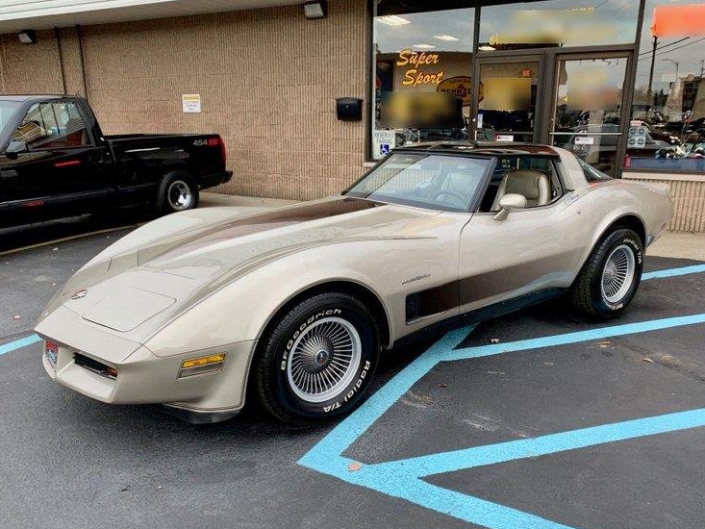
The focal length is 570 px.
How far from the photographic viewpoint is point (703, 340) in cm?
446

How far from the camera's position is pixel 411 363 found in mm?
4067

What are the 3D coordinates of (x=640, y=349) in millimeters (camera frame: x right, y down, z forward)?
(2151, 637, 4281)

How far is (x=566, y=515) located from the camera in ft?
8.22

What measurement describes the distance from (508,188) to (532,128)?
5018 mm

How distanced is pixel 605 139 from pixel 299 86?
5.31 meters

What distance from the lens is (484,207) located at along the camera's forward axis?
13.2ft

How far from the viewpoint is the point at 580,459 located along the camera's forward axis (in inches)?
115

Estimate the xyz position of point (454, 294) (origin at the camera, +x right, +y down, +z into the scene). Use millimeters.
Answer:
(667, 198, 3730)

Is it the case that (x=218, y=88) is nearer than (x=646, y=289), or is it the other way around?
(x=646, y=289)

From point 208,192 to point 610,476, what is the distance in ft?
35.2

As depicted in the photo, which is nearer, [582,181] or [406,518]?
[406,518]

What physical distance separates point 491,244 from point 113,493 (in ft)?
8.90

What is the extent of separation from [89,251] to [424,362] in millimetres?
5109

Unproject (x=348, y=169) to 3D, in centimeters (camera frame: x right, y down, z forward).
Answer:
(-7, -171, 1029)

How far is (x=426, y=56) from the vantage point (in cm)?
951

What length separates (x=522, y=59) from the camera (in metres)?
8.73

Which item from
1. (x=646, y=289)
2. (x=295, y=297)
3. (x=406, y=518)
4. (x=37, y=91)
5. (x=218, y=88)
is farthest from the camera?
(x=37, y=91)

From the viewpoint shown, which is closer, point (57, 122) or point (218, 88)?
point (57, 122)

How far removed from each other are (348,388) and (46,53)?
45.6 ft

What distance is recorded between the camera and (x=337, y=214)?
395 centimetres

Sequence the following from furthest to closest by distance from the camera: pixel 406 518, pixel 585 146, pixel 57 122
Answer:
pixel 585 146 → pixel 57 122 → pixel 406 518

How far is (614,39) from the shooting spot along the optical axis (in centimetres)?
822
